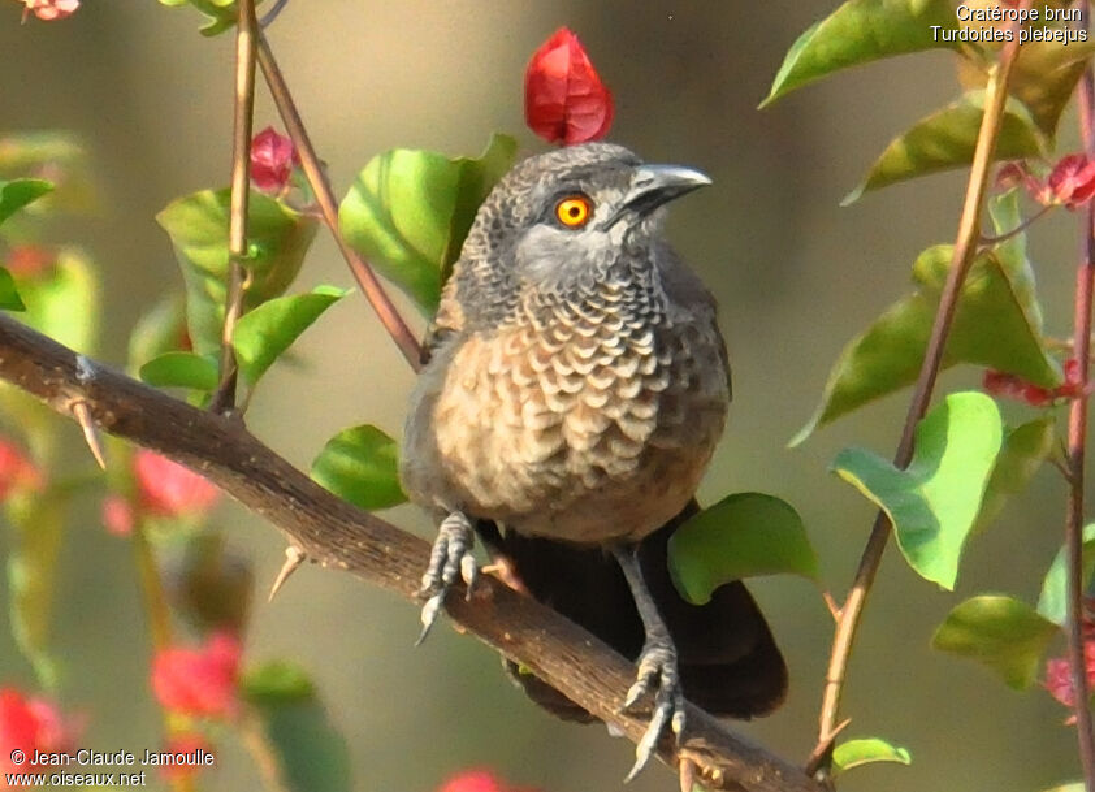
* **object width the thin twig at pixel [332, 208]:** 0.3 centimetres
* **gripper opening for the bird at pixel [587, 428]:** 8.0 centimetres
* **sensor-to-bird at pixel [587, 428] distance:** 55.4 centimetres
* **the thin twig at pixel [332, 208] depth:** 50.5 centimetres
